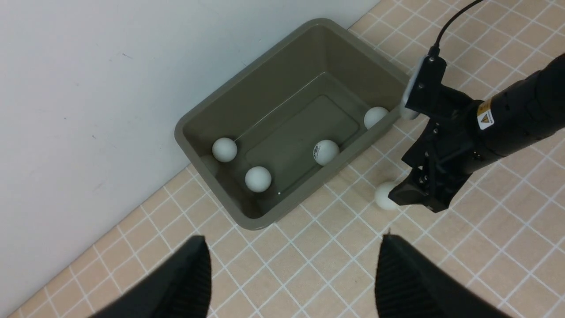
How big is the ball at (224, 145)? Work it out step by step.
Physical size ≈ 3.9 cm
Opposite edges: (224, 137), (224, 162)
Size in pixels = 162 − 137 = 25 px
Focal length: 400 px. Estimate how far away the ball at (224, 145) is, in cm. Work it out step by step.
Distance = focal length × physical size ÷ size in pixels = 400 × 3.9 ÷ 25 = 62.4 cm
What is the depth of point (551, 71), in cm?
32.6
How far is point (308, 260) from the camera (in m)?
0.555
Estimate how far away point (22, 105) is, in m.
0.442
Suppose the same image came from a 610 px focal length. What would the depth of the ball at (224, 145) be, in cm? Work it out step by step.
Distance = focal length × physical size ÷ size in pixels = 610 × 3.9 ÷ 25 = 95.2 cm
